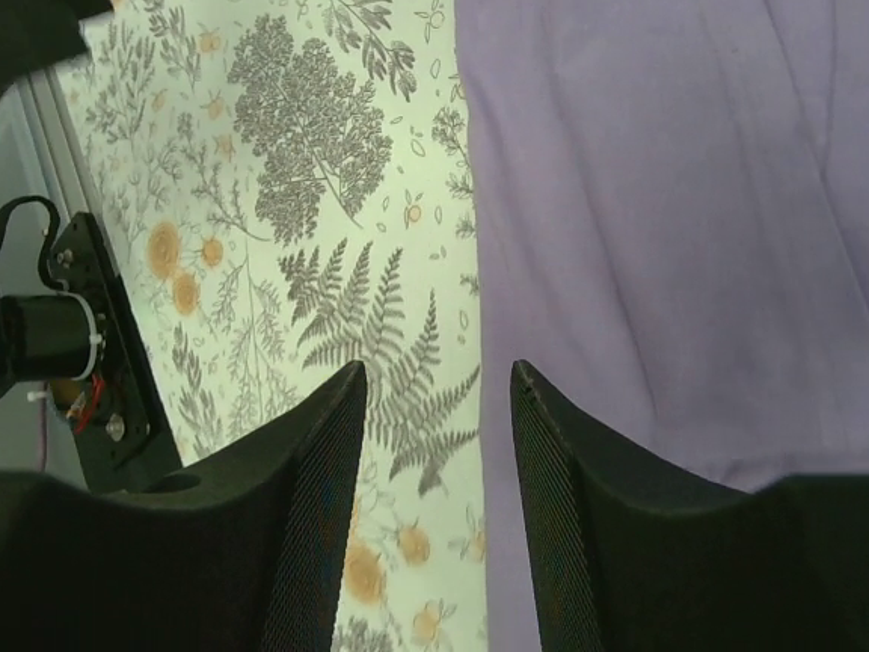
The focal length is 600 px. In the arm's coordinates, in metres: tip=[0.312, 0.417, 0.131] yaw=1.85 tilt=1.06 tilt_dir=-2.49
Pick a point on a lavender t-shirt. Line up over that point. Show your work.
Lavender t-shirt: pixel (685, 199)
Where the gripper would land: (588, 360)
Error right in the image ≈ 0.040 m
Error up in the image ≈ 0.060 m
Image right, in the arm's axes = (cos(yaw), sin(yaw)) = (cos(1.85), sin(1.85)) = (-0.276, 0.961)
Image up, in the arm's axes = (-sin(yaw), cos(yaw)) = (-0.961, -0.276)
Move = error right × image right + error up × image up = 0.040 × (-0.276, 0.961) + 0.060 × (-0.961, -0.276) = (-0.069, 0.022) m
Goal = tip + move = (0.312, 0.417) + (-0.069, 0.022) = (0.243, 0.439) m
Distance to move = √((-0.069)² + 0.022²) = 0.072 m
Already lined up (within 0.02 m)? 0.072 ≥ 0.02, so no
